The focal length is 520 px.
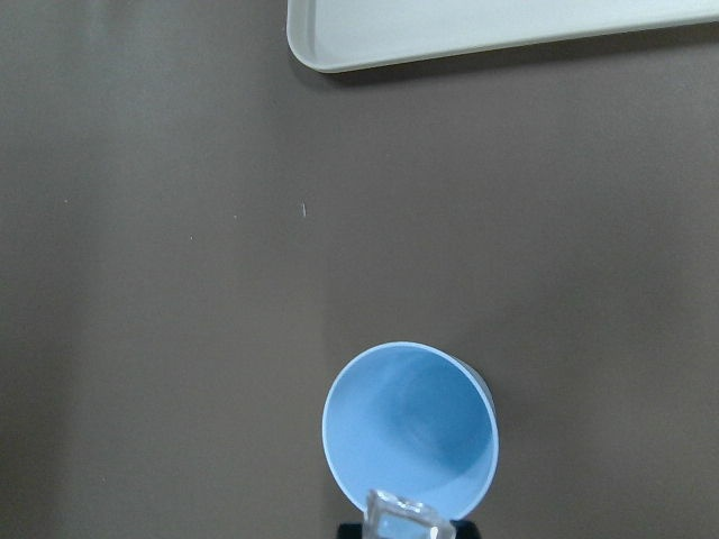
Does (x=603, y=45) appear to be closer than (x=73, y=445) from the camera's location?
Yes

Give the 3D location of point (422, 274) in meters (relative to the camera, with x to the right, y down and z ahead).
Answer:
(0.037, 0.004, 0.307)

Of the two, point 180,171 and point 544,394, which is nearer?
point 544,394

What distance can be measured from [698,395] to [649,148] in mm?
128

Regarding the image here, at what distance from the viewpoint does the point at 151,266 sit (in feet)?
1.232

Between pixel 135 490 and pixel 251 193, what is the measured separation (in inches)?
8.65

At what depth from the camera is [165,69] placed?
1.288ft

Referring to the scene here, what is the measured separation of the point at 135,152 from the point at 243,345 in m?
0.175

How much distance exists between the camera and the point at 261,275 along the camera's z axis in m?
0.344

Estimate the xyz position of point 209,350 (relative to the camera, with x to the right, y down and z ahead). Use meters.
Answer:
(-0.102, 0.056, 0.351)

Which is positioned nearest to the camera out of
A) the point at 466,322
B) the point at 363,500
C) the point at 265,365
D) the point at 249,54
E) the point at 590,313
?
the point at 363,500

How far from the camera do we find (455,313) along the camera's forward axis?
29.8 centimetres

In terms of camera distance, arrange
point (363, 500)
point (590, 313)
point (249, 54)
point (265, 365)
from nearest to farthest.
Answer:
point (363, 500) < point (590, 313) < point (265, 365) < point (249, 54)

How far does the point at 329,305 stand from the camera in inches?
12.80

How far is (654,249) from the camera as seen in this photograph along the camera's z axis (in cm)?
26.7

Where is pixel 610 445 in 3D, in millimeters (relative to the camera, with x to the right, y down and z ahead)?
(127, 90, 264)

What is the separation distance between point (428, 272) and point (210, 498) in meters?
0.204

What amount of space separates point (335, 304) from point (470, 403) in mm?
100

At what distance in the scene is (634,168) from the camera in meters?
0.275

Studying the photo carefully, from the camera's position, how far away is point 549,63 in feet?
0.971

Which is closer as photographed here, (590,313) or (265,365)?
(590,313)

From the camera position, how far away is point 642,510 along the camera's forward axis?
25.5cm

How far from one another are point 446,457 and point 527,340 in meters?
0.076
